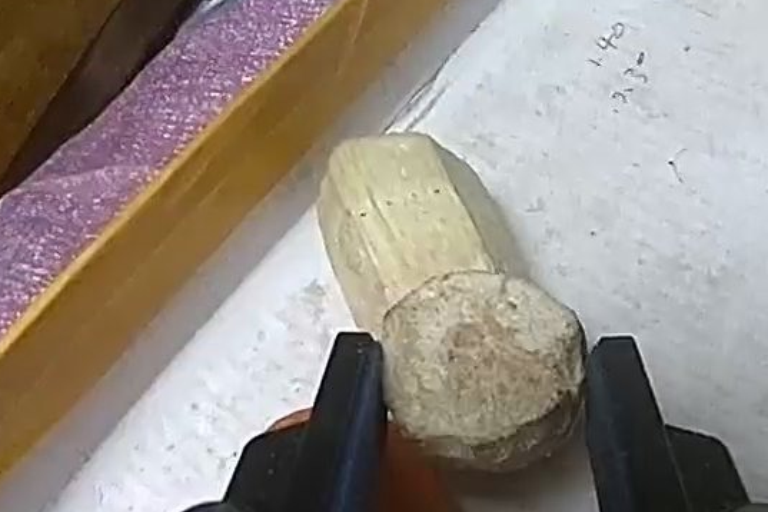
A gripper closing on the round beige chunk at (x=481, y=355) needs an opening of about 0.027 meters.
